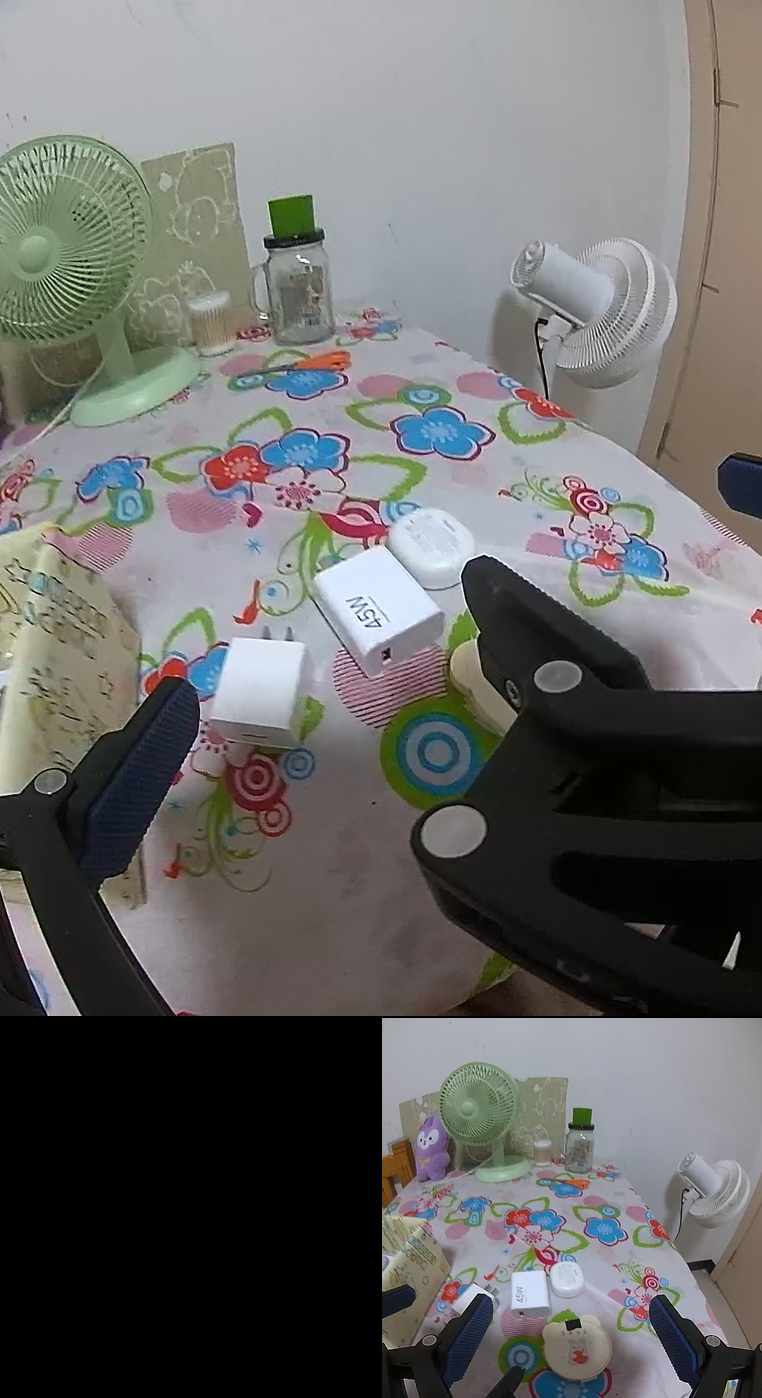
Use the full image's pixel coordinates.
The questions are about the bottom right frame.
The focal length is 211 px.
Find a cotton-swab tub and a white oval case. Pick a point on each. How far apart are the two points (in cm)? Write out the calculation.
Cotton-swab tub: at (542, 1152), depth: about 58.8 cm
White oval case: at (568, 1279), depth: about 26.6 cm
Offset in the image plane: about 32.1 cm
Depth offset = 58.8 - 26.6 = 32.2 cm
Straight-line distance = sqrt(offset in the image plane^2 + depth offset^2) = sqrt(32.1^2 + 32.2^2) = 45.5 cm
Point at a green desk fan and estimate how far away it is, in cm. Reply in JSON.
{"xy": [484, 1118], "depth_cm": 38.2}
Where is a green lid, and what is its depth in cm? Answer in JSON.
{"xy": [582, 1116], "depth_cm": 48.0}
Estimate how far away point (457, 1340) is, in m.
0.069
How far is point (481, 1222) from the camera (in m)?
0.382
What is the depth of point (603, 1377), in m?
0.186
